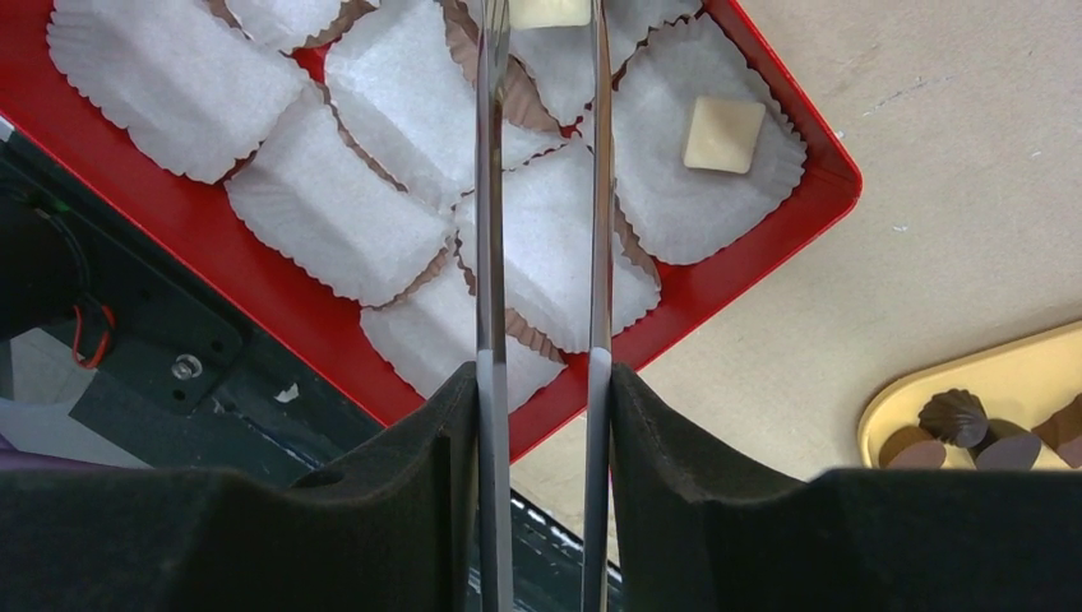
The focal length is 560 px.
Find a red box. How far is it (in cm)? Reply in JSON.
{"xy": [174, 207], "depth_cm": 21.8}
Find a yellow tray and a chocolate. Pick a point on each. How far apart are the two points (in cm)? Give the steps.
Yellow tray: at (1023, 375), depth: about 27.4 cm
Chocolate: at (952, 415), depth: about 27.2 cm
Difference across the image: about 4.2 cm
Depth difference = 27.4 - 27.2 = 0.2 cm
Distance = sqrt(difference across the image^2 + depth difference^2) = sqrt(4.2^2 + 0.2^2) = 4.2 cm
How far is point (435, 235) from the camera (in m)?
0.247
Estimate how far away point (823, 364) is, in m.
0.279
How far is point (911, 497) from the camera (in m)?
0.033
